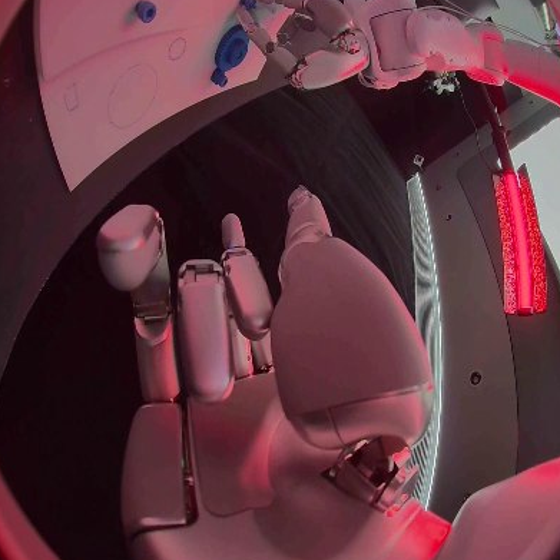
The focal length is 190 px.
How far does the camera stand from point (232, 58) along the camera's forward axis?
17.8 centimetres

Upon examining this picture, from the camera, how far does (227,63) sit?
0.602 ft

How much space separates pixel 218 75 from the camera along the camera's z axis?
19.5 centimetres

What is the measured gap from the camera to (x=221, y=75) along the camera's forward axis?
19.7cm

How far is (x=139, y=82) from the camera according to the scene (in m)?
0.116

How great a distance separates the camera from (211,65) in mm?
179

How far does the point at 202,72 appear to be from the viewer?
178 millimetres

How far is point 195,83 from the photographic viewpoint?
185 millimetres

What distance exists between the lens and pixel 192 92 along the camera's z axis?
19.3cm
